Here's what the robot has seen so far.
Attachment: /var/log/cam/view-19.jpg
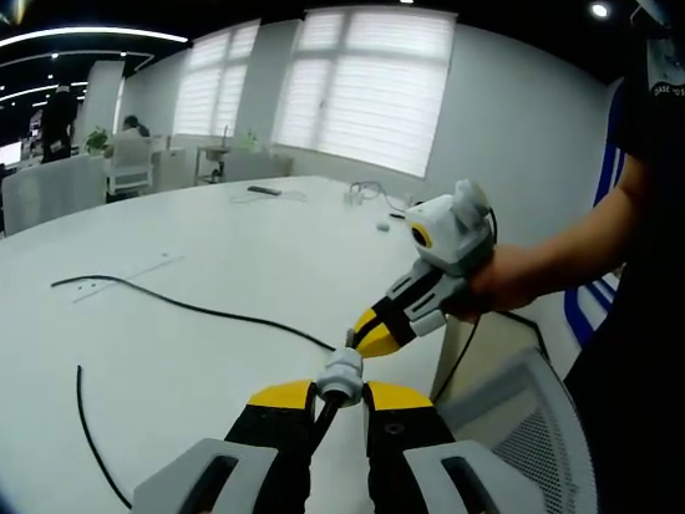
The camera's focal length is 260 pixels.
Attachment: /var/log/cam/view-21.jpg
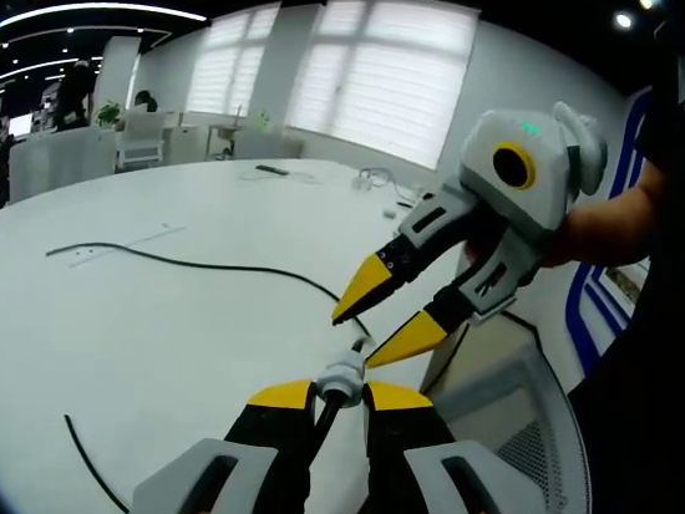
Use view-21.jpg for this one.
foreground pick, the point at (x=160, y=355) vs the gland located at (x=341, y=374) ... The gland located at (x=341, y=374).
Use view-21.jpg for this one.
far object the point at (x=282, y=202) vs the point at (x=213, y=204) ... The point at (x=282, y=202).
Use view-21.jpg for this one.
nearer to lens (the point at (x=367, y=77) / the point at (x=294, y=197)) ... The point at (x=294, y=197).
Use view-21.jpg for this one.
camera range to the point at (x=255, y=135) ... 5.0ft.
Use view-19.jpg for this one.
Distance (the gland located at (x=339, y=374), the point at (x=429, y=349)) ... 1.3ft.
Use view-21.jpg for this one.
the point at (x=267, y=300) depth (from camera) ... 1.4ft.
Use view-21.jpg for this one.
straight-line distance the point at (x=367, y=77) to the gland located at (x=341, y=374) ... 9.1ft.
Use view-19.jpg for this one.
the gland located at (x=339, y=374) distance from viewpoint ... 0.4ft.
